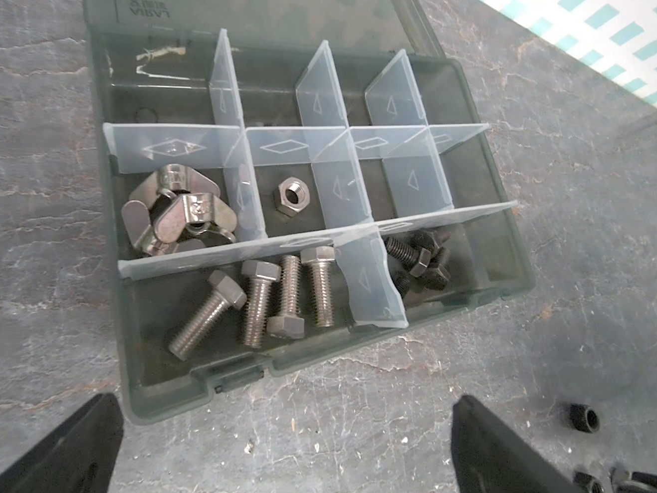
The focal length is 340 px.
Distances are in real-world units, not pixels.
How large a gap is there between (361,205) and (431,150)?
80 millimetres

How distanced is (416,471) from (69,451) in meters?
0.246

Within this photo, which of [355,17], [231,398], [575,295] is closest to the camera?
[231,398]

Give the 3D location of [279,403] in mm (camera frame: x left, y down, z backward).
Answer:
(34, 94, -221)

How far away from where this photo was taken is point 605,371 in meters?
0.397

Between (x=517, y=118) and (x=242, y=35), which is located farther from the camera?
(x=517, y=118)

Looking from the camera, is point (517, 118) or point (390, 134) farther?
point (517, 118)

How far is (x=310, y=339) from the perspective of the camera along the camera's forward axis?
0.226m

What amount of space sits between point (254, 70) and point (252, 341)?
17.9cm

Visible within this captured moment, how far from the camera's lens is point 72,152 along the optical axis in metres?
0.186

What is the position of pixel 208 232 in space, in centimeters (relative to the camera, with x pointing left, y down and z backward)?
(7.6, -0.9, -20.0)

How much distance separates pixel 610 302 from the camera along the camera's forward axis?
433 millimetres

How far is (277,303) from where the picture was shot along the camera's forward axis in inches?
8.66

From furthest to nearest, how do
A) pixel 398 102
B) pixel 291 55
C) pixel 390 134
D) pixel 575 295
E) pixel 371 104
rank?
pixel 575 295 → pixel 371 104 → pixel 398 102 → pixel 390 134 → pixel 291 55

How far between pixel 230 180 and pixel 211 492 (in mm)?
173

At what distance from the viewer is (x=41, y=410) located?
158 millimetres

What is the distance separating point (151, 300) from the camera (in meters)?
0.190

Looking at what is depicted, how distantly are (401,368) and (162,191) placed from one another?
21.1 cm

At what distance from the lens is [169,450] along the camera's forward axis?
0.606 feet

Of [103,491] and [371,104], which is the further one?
[371,104]

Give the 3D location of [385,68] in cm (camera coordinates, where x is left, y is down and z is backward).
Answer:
(-4.6, -14.1, -28.4)

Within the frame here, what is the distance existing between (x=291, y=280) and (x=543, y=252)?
303 millimetres

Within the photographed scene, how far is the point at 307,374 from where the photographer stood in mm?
234
